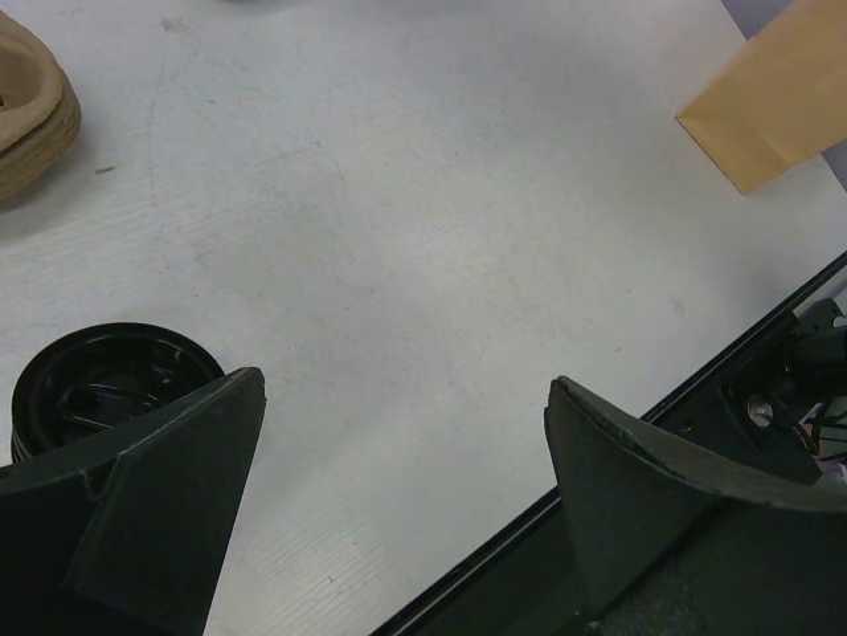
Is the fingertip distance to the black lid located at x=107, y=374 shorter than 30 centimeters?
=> Yes
